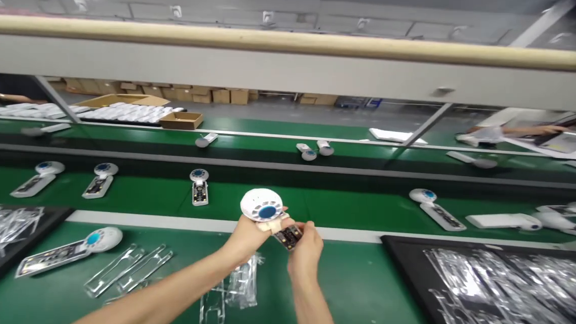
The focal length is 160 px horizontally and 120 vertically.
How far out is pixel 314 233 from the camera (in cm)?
30.6

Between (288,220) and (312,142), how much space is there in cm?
75.4

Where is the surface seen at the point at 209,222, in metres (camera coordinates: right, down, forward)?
(-0.245, 0.256, 0.464)

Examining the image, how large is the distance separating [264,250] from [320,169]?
0.401 meters

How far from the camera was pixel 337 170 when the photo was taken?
66.1 cm

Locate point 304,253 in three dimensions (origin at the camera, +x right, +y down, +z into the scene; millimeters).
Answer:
(24, 197, 271)

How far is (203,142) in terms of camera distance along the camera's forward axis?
2.364 ft

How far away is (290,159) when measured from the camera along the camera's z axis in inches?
34.51

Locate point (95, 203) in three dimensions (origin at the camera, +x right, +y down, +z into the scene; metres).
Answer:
(-0.607, 0.178, 0.382)

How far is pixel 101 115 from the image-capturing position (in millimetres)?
756

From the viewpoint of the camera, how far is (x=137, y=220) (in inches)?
14.51

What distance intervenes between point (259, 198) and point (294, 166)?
40.5 centimetres

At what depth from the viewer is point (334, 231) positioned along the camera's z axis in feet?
1.651

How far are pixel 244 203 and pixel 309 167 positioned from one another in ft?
1.400

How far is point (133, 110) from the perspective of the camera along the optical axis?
0.912 m

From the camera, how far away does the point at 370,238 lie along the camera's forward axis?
0.502 m
